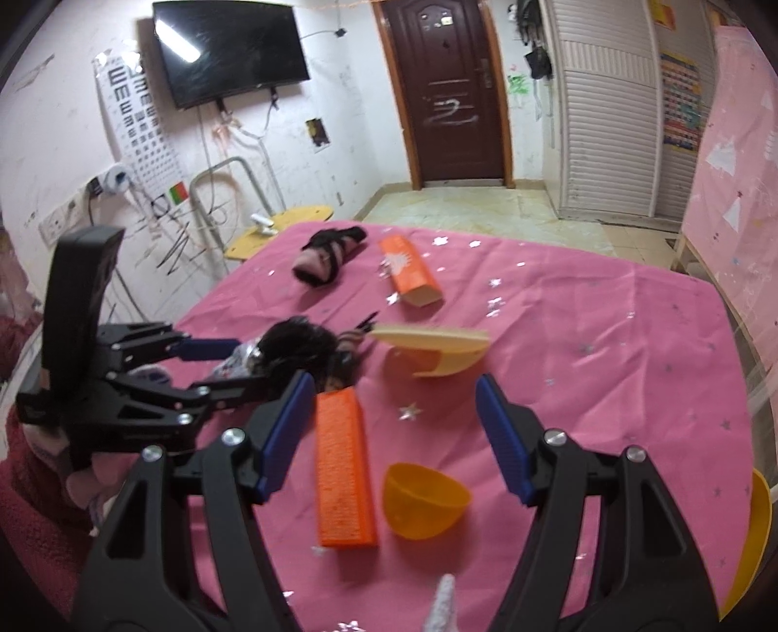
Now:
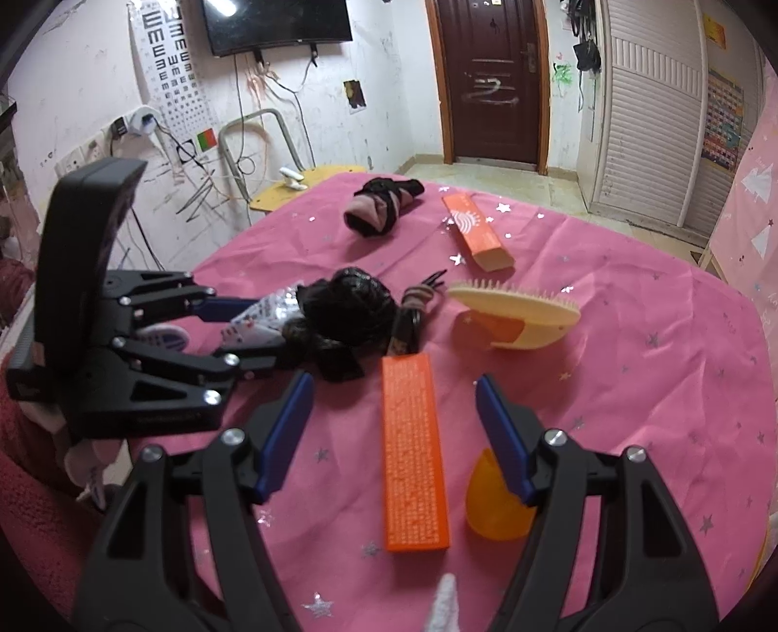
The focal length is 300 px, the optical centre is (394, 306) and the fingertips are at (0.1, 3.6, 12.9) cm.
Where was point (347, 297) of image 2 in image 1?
[295, 343]
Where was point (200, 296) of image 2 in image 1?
[178, 339]
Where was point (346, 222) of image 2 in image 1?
[295, 276]
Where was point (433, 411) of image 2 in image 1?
[359, 434]
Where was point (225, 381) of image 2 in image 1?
[199, 407]
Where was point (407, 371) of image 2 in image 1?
[335, 404]
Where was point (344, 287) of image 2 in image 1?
[292, 335]
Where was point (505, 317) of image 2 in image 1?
[424, 349]
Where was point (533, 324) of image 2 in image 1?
[449, 353]
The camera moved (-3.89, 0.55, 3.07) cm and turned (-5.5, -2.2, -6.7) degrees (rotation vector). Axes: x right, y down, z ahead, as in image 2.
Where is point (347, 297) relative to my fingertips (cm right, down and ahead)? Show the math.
Same point in image 1: (295, 343)
Lens distortion: too large to triangulate
Depth ≈ 15.4 cm
Right of the camera = (x − centre x) × depth / focal length = (347 − 394) × 15.4 / 300 = -2.4 cm
Down from the camera = (y − centre y) × depth / focal length = (297 − 306) × 15.4 / 300 = -0.5 cm
Offset = (right, down, depth) − fingertips = (-2.4, -0.5, 15.4) − (0.1, 3.6, 12.9) = (-2.5, -4.1, 2.5) cm
Between the fingers? no
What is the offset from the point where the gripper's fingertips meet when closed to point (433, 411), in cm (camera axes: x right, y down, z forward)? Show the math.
Same point in image 1: (359, 434)
Lens distortion: too large to triangulate
Depth ≈ 12.3 cm
Right of the camera ≈ 1.7 cm
Down from the camera ≈ 4.5 cm
Offset = (right, down, depth) − fingertips = (1.7, 4.5, 12.3) − (0.1, 3.6, 12.9) = (1.6, 0.9, -0.6) cm
Between the fingers? yes
